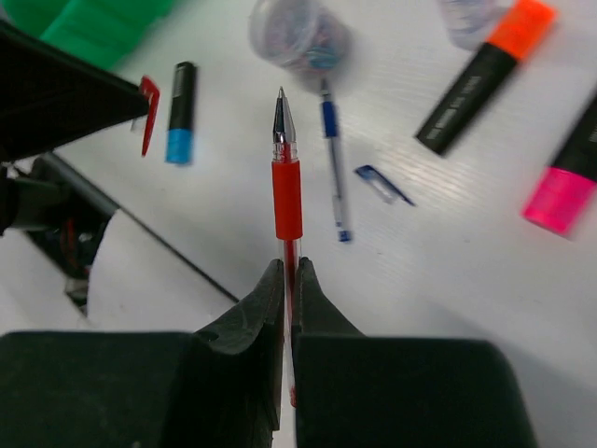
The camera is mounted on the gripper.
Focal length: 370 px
The spot at (358, 185) is at a depth of 0.28 meters.
The actual distance between the spot at (333, 174) and the spot at (346, 281) is close to 0.08 meters.
Between the spot at (198, 220) and the spot at (65, 251), the one that comes first in depth is the spot at (198, 220).
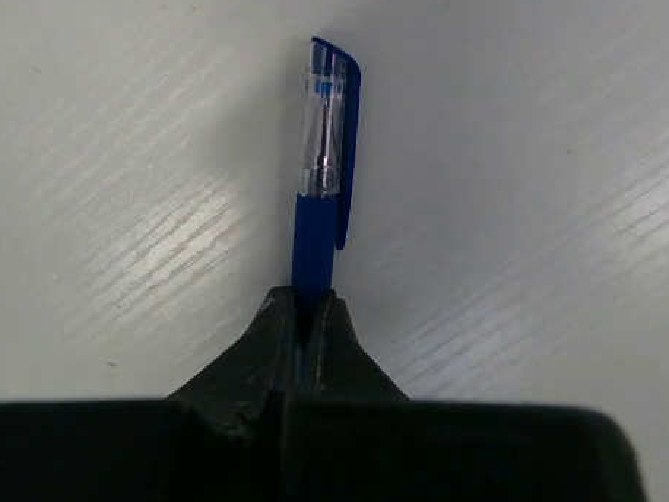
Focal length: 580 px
The spot at (634, 358) is at a depth of 0.16 meters.
The actual distance between the spot at (552, 472) and the spot at (32, 384) is close to 0.16 meters.
Between the spot at (552, 472) and the spot at (216, 120), the one that comes first in depth is the spot at (552, 472).
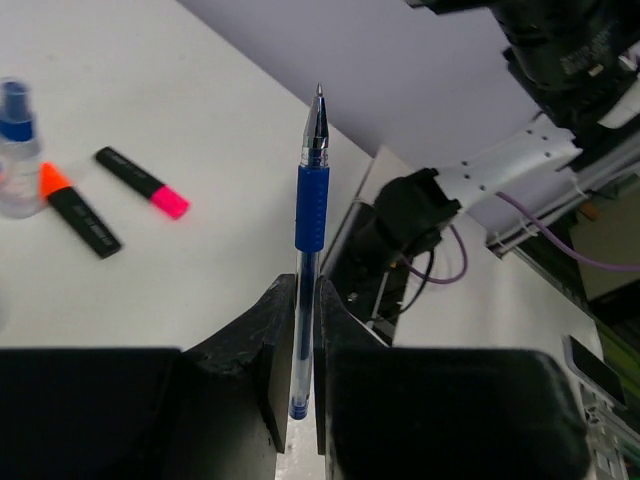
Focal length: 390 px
The spot at (589, 37) is at a depth of 0.22 meters.
The actual distance between the spot at (8, 311) and the spot at (94, 127) is close to 0.22 meters.
Between the spot at (8, 311) and the spot at (427, 18), the one that comes first in depth is the spot at (8, 311).
